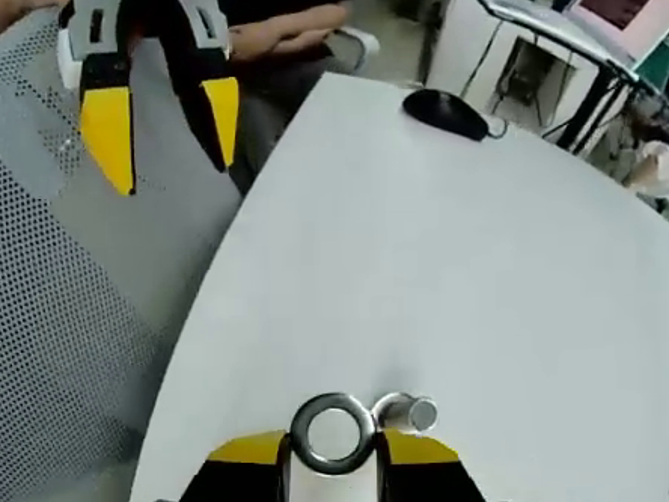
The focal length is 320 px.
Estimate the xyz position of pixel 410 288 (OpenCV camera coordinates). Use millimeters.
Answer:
(61, 29, 249)

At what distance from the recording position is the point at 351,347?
22.1 centimetres

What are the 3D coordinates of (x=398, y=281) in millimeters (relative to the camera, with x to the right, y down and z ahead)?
(51, 24, 252)

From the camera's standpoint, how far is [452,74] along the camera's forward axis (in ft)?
5.718

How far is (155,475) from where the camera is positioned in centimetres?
15.7

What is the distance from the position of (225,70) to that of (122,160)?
0.246ft

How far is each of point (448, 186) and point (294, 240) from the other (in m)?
0.170

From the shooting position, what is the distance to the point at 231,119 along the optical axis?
5.91 inches

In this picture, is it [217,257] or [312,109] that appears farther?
[312,109]

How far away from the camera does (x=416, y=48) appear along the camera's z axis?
7.975 feet

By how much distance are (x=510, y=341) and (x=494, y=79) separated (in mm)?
1992

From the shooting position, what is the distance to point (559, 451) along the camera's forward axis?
18.0cm

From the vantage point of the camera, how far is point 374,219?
0.927 feet

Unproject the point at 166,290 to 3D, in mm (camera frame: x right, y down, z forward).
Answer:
(-133, 28, 228)

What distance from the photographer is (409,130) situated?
360mm

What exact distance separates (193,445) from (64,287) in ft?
0.455

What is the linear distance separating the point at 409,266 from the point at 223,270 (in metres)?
0.151

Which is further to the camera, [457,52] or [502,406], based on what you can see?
[457,52]

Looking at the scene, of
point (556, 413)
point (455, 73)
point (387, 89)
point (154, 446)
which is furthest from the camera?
point (455, 73)

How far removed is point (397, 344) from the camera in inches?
8.84

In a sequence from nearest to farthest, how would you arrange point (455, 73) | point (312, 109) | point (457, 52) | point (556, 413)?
1. point (556, 413)
2. point (312, 109)
3. point (457, 52)
4. point (455, 73)

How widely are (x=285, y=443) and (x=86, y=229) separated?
0.177 meters
